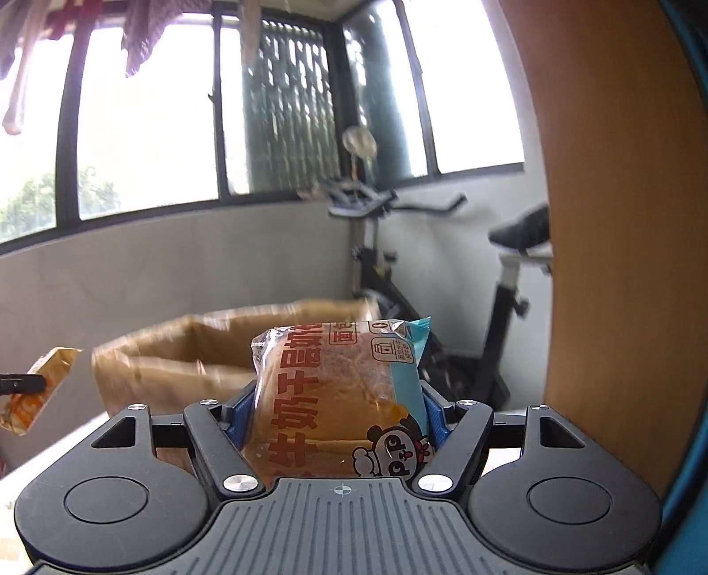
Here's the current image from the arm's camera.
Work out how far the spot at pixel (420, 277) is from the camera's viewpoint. 4.7ft
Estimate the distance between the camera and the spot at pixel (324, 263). 5.2ft
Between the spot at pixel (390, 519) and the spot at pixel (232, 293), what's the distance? 4.5ft
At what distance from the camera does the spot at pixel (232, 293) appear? 4.4ft
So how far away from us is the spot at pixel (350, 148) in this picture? 5.2ft
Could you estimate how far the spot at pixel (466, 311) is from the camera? 4.1ft
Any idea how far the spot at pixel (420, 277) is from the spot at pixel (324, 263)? 1.5ft
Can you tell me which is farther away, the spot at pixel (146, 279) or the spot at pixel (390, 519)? The spot at pixel (146, 279)
